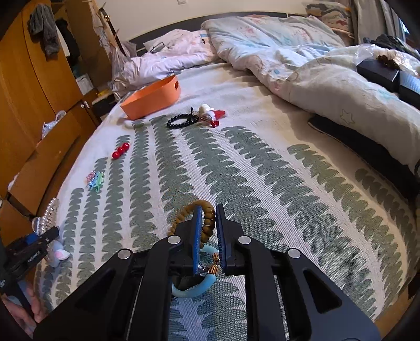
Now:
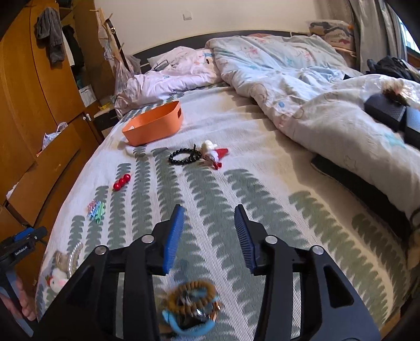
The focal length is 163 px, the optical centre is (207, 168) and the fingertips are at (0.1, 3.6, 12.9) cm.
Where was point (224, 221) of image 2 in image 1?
[223, 170]
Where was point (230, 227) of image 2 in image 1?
[228, 174]
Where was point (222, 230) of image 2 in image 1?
[221, 178]
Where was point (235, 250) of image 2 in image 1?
[235, 197]
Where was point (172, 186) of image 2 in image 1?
[170, 145]
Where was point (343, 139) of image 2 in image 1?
[338, 94]
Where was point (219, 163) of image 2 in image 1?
[217, 121]
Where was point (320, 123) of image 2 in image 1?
[315, 82]
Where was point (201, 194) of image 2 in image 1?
[199, 148]
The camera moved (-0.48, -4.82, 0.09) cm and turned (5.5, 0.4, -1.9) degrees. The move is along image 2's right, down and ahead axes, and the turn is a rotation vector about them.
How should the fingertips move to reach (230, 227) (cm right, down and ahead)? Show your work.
In image 1: (228, 174)
Lens distortion: small
With the camera's turn undone = (228, 174) rotated by (-5.5, -0.4, 1.9) degrees = (227, 190)
Disparity in y = 190 − 227 = -37 px
Pixels from centre = 190 − 168 = 22 px
Depth = (focal length × move down − pixels from centre × move ahead) ÷ disparity = (163 × (-4.82) − 22 × 0.09) ÷ (-37) = (-785.66 − 1.98) ÷ (-37) = -787.64 ÷ (-37) = 21.3 cm
Right of the camera ≈ 3.1 cm
Down from the camera ≈ 8.1 cm
Offset = (right, down, depth) − fingertips = (3.1, 8.1, 21.3) − (0.1, 3.6, 12.9) = (3.0, 4.5, 8.4) cm
Between the fingers? no
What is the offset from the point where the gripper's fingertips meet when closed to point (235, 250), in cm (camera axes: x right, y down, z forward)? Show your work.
In image 1: (235, 197)
Lens distortion: too large to triangulate
Estimated depth ≈ 18.0 cm
Right of the camera ≈ 3.4 cm
Down from the camera ≈ 10.1 cm
Offset = (right, down, depth) − fingertips = (3.4, 10.1, 18.0) − (0.1, 3.6, 12.9) = (3.3, 6.5, 5.1) cm
Between the fingers? no
